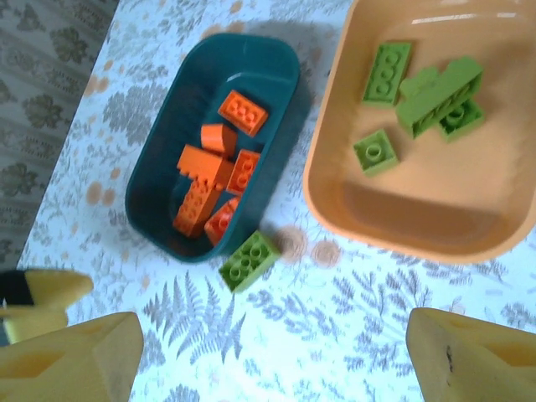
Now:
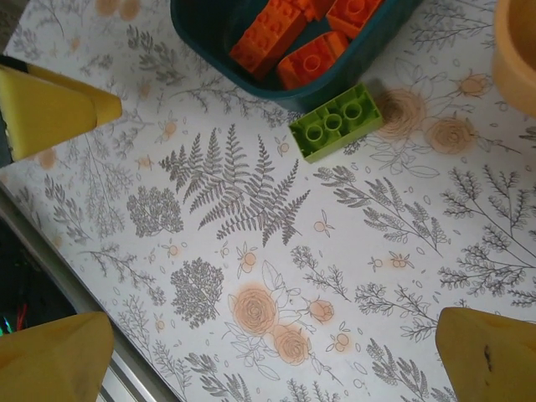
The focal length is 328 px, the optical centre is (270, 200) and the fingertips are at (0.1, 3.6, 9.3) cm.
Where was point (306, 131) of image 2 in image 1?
[230, 271]
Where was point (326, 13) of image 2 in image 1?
[226, 187]
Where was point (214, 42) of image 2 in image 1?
[162, 219]
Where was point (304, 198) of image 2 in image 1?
[243, 320]
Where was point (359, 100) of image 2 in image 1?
[258, 242]
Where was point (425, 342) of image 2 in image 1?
out of view
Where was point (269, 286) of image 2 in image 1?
[232, 397]
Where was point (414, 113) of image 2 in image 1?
[300, 242]
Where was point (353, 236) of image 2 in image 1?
[281, 343]
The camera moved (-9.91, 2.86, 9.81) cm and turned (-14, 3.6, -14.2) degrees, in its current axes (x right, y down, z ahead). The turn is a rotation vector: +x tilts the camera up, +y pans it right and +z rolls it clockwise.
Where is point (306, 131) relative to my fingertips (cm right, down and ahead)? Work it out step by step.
Match in image 1: (230, 271)
Lens distortion: small
With the camera's turn undone = (230, 271) rotated by (14, -3.6, 14.2) degrees = (204, 177)
Parallax in x = 204 - 306 = -102 px
Pixels from centre = 204 - 270 = -66 px
Depth = (focal length * move right - pixels from centre * move ahead) / parallax = (328 * (-9.91) - (-66) * 9.81) / (-102) = (-3250.48 - (-647.46)) / (-102) = -2603.02 / (-102) = 25.5 cm
Right of the camera = (x - centre x) * depth / focal length = (306 - 270) * 25.5 / 328 = 2.8 cm
Down from the camera = (y - centre y) * depth / focal length = (131 - 200) * 25.5 / 328 = -5.4 cm
Offset = (right, down, depth) - fingertips = (2.8, -5.4, 25.5) - (0.1, 3.6, 9.3) = (2.7, -9.0, 16.2) cm
Would the fingertips close on that exact spot? no
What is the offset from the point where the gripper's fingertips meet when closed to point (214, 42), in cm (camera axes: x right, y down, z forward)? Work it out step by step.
Match in image 1: (162, 219)
Lens distortion: small
With the camera's turn undone = (162, 219) rotated by (14, -3.6, 14.2) degrees = (144, 107)
Parallax in x = 144 - 214 = -70 px
Pixels from centre = 144 - 270 = -126 px
Depth = (focal length * move right - pixels from centre * move ahead) / parallax = (328 * (-9.91) - (-126) * 9.81) / (-70) = (-3250.48 - (-1236.06)) / (-70) = -2014.42 / (-70) = 28.8 cm
Right of the camera ≈ -4.9 cm
Down from the camera ≈ -14.0 cm
Offset = (right, down, depth) - fingertips = (-4.9, -14.0, 28.8) - (0.1, 3.6, 9.3) = (-5.0, -17.6, 19.5) cm
Would the fingertips close on that exact spot? no
